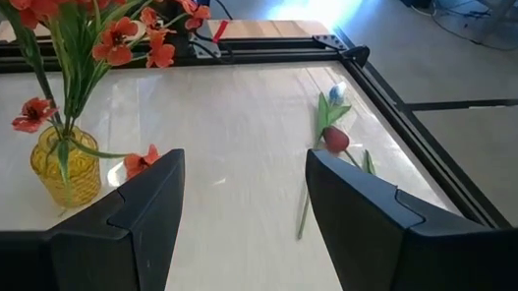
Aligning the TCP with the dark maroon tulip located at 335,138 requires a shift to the right.
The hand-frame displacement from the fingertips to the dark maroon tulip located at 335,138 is 16.5 cm right, 16.3 cm down and 36.6 cm forward.
